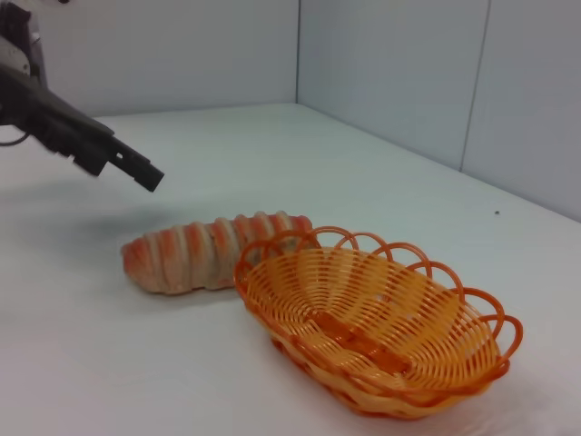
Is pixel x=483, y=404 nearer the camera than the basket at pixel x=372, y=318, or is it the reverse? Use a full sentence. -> Between pixel x=483, y=404 and the basket at pixel x=372, y=318, the one that comes first in depth is pixel x=483, y=404.
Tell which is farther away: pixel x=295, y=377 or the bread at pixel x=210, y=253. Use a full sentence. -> Between the bread at pixel x=210, y=253 and pixel x=295, y=377, the one that lies farther from the camera is the bread at pixel x=210, y=253.
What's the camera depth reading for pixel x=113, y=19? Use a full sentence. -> Pixel x=113, y=19 sits 0.790 meters from the camera.
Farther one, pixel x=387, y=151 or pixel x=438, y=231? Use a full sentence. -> Of the two, pixel x=387, y=151 and pixel x=438, y=231, the farther is pixel x=387, y=151.
